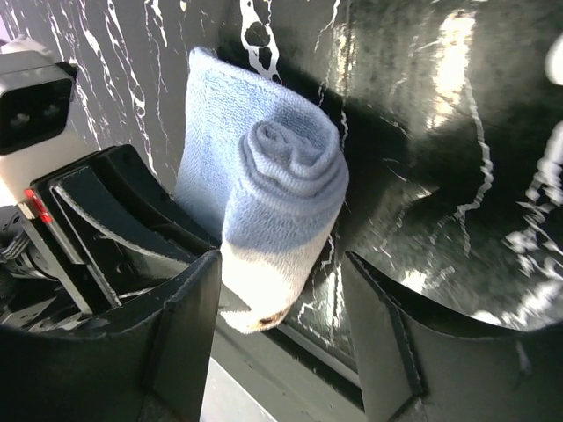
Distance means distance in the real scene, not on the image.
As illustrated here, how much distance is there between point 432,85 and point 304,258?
90 millimetres

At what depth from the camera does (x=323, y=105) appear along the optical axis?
6.00 inches

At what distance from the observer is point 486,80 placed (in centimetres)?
10.5

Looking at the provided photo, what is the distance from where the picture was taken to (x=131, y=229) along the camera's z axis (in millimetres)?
186

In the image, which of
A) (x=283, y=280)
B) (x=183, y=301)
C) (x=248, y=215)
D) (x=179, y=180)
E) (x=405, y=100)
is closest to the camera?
(x=183, y=301)

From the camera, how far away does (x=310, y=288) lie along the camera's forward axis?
0.713 feet

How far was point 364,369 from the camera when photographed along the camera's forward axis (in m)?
0.109

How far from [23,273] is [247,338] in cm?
18.3

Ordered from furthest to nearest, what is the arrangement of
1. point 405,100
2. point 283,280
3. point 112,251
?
1. point 112,251
2. point 283,280
3. point 405,100

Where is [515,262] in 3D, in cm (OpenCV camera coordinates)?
(8.2, 1.7, 12.1)

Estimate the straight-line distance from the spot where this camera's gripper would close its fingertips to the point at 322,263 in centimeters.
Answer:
5.5

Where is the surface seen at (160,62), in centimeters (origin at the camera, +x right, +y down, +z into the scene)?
(-8.5, -10.4, 23.4)

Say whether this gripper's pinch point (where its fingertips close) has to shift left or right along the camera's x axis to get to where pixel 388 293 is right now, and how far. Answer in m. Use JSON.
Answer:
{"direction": "right", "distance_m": 0.030}

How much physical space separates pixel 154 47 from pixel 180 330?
21.1 cm

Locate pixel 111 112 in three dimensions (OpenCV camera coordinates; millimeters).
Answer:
(-170, -101, 335)

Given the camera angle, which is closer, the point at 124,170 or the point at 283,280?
the point at 283,280

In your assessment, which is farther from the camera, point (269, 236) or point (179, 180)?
point (179, 180)

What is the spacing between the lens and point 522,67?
9.7cm

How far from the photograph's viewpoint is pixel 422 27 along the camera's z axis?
11.2 cm

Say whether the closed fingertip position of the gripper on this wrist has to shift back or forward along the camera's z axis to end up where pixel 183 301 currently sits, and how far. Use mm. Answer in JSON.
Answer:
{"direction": "back", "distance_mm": 57}

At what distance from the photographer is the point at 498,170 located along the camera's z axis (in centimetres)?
11.3

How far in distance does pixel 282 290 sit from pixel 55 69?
0.161 metres

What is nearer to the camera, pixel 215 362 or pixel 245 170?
pixel 245 170

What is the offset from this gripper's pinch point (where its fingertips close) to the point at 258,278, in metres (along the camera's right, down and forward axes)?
(-0.011, 0.012, 0.022)

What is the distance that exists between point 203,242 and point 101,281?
6.1cm

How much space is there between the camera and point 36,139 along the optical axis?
17.8 cm

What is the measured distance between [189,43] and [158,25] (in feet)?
0.110
